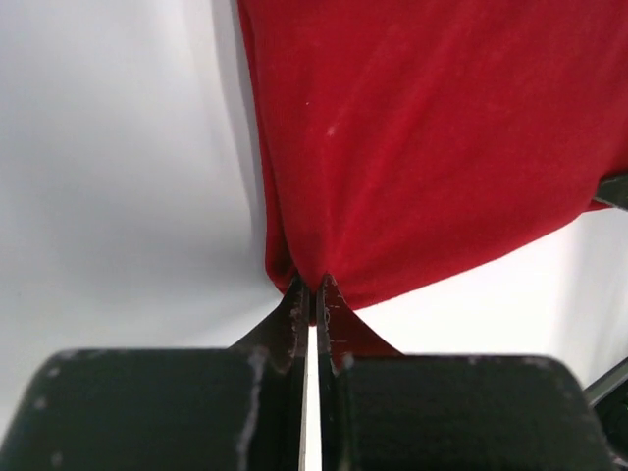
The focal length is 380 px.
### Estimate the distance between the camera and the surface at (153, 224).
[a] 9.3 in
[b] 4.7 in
[b] 4.7 in

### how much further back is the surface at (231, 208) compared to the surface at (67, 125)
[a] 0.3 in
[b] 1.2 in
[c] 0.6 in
[b] 1.2 in

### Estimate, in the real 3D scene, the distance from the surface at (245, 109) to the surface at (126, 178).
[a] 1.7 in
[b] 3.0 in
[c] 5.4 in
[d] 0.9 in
[a] 1.7 in

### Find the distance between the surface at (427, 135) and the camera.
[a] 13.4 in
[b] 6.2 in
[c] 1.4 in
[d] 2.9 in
[b] 6.2 in

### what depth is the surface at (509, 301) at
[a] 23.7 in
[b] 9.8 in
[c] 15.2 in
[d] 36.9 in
[b] 9.8 in

